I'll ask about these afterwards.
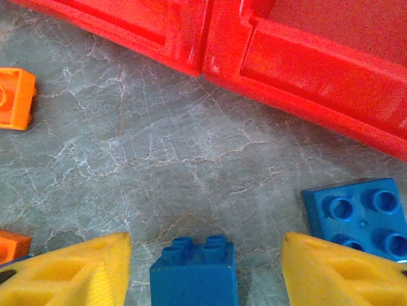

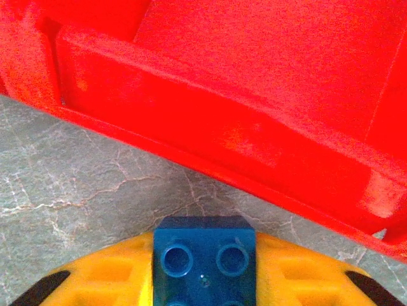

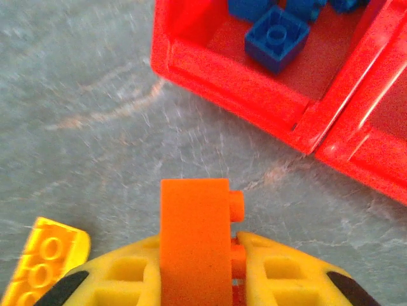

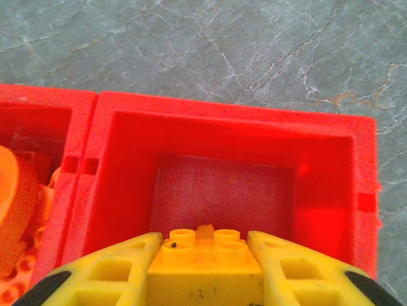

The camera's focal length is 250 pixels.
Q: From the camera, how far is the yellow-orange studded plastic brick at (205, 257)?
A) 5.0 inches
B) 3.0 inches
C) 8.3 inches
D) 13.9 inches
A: B
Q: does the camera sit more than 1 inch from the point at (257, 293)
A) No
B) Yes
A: B
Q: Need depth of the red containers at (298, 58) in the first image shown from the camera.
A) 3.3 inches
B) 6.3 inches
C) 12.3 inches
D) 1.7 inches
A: A
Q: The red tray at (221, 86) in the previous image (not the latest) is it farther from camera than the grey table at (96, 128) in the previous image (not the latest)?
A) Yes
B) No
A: B
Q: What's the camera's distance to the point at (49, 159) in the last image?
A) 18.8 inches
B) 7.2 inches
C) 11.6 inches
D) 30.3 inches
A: B
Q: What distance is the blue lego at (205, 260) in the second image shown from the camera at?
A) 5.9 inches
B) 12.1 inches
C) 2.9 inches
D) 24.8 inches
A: C
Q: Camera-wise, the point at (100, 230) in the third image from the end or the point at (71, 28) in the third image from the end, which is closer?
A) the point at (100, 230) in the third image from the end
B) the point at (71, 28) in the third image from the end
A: B
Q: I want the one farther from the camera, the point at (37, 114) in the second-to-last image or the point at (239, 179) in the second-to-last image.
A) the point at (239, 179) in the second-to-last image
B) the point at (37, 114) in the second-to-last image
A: B
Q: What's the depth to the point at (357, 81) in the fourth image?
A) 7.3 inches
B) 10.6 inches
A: A
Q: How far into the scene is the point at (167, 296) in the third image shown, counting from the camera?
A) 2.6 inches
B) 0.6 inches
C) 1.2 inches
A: A
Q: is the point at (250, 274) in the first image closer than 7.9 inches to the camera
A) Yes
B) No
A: A
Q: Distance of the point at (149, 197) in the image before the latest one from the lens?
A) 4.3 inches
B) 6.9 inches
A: B
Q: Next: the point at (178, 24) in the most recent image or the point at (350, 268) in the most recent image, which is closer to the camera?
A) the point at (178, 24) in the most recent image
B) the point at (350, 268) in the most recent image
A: B
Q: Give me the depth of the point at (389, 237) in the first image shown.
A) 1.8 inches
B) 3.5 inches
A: B
